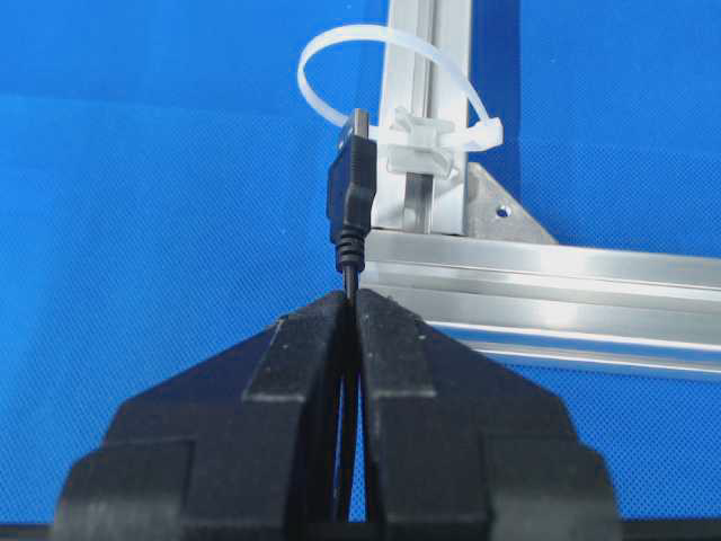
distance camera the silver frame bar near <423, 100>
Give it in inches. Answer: 9.5 inches
